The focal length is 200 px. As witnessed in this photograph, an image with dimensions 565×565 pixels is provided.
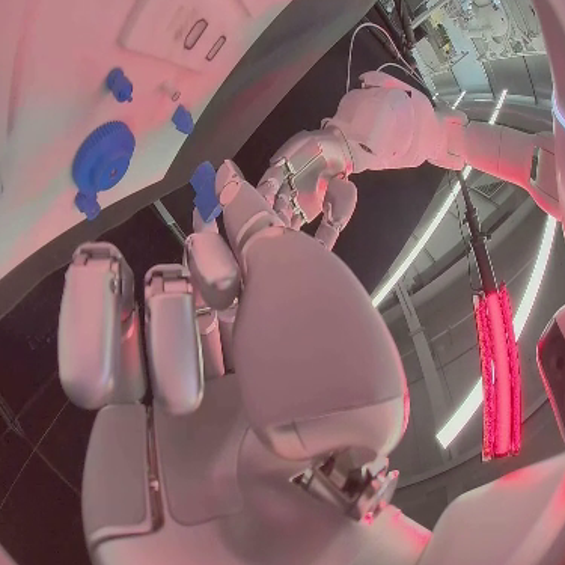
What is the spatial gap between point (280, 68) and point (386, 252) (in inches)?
47.06

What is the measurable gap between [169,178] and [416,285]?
364.0 cm

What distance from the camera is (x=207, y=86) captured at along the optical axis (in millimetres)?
181

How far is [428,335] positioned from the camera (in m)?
2.42

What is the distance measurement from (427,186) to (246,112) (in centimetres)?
139.2

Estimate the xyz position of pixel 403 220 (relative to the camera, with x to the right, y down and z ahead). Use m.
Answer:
(0.819, -0.308, 1.221)

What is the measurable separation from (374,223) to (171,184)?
3.782ft

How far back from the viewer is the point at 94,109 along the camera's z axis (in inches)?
3.01

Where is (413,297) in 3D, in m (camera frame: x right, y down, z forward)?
(2.087, 0.239, 2.912)

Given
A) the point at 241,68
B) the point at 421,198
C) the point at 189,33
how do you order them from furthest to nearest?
the point at 421,198
the point at 241,68
the point at 189,33

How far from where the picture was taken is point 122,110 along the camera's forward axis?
0.337ft

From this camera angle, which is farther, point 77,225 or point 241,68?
point 241,68

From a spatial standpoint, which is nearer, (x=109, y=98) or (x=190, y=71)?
(x=109, y=98)

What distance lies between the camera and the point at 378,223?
1179 millimetres

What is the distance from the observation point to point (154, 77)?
105 millimetres

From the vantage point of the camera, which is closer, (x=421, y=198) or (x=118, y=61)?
(x=118, y=61)

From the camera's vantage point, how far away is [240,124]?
1.370ft

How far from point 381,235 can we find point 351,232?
239 mm

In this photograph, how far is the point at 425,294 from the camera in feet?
9.20

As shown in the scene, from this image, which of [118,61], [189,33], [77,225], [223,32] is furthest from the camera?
[77,225]

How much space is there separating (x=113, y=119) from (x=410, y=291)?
12.089 ft

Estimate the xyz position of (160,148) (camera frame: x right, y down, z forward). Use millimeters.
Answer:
(-153, -134, 202)

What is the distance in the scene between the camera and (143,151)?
175 mm
